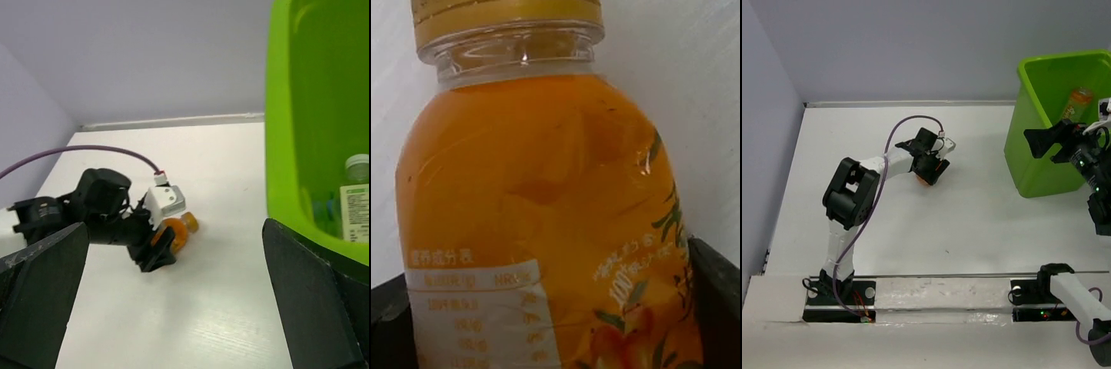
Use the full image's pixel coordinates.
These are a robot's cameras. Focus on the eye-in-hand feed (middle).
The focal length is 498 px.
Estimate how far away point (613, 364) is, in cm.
8.4
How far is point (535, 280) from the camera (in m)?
0.080
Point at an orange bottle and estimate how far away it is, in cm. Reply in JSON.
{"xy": [533, 220], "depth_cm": 8.1}
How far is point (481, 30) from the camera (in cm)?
8.7
